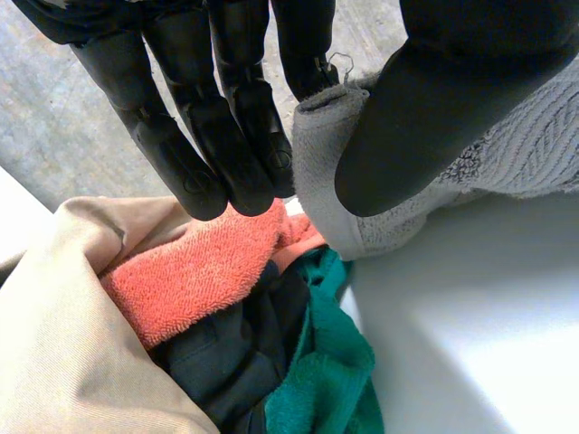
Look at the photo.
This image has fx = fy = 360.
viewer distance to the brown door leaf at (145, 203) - no brown door leaf visible
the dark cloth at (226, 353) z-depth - 209 mm
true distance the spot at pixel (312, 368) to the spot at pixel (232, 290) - 67 mm
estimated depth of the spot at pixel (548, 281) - 218 mm
